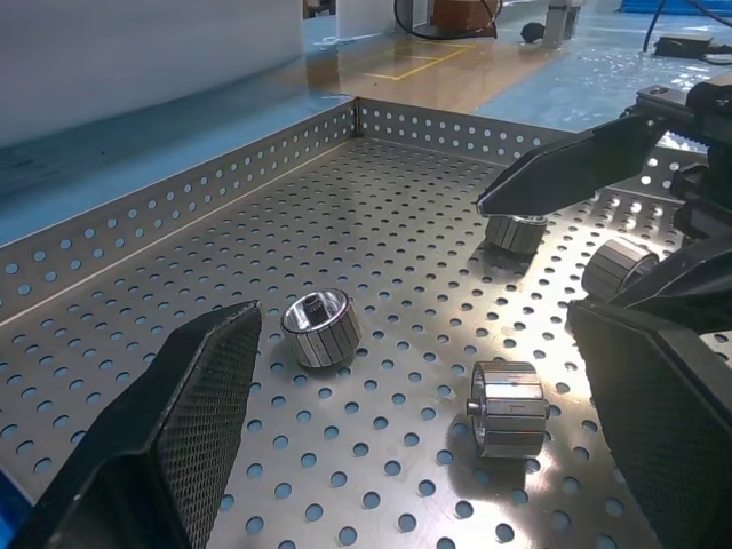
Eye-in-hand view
Estimate the distance from the camera to the spot at pixel (498, 82). Give it in mm. Reply in plain English.

In camera coordinates, the spot at pixel (498, 82) has a depth of 643 mm.

Estimate the distance from the camera to the spot at pixel (415, 446). Give it in mm. Reply in plain English.

In camera coordinates, the spot at pixel (415, 446) has a depth of 184 mm.

Estimate the distance from the camera to the spot at pixel (407, 149). Give it in mm. Reply in plain English.

In camera coordinates, the spot at pixel (407, 149) has a depth of 447 mm.

Estimate the distance from the camera to the spot at pixel (379, 199). Give it in mm. Reply in plain English.

In camera coordinates, the spot at pixel (379, 199) has a depth of 358 mm.

Estimate the distance from the camera to the spot at pixel (334, 270). Give it in mm. Reply in plain English.

In camera coordinates, the spot at pixel (334, 270) has a depth of 283 mm.

